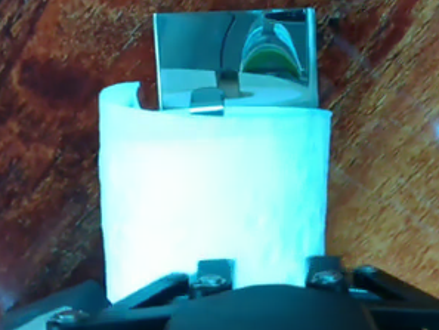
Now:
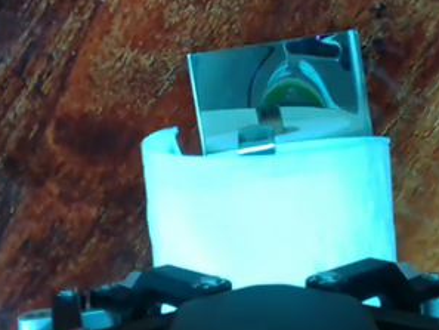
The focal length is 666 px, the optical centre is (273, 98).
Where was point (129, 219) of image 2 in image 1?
[84, 163]
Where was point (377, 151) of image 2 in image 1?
[318, 123]
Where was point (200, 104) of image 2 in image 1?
[161, 62]
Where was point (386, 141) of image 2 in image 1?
[328, 114]
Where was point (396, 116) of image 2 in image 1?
[343, 92]
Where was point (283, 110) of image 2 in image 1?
[241, 75]
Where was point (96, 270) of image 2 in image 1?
[49, 208]
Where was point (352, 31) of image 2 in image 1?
[310, 9]
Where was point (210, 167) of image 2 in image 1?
[164, 124]
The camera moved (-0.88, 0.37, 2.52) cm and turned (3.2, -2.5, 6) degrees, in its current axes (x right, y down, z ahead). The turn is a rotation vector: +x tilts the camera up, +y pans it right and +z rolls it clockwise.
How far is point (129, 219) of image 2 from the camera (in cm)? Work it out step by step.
In image 1: (84, 163)
Lens distortion: small
Without the rotation = (84, 163) rotated by (-3.2, 2.5, -6) degrees = (123, 218)
Shift in x = 123 - 129 = -6 px, too small to triangulate
Estimated depth ≈ 40.4 cm
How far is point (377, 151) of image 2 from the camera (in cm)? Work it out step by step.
In image 1: (318, 123)
Lens distortion: small
Without the rotation = (318, 123) rotated by (-3.2, 2.5, -6) degrees = (352, 154)
Shift in x = 352 - 377 = -25 px
Pixels from centre = 352 - 273 = 79 px
Depth = (focal length × move right - pixels from centre × move ahead) / shift = (666 × (-0.88) - 79 × 2.52) / (-25) = (-586.08 - 199.08) / (-25) = -785.16 / (-25) = 31.4 cm
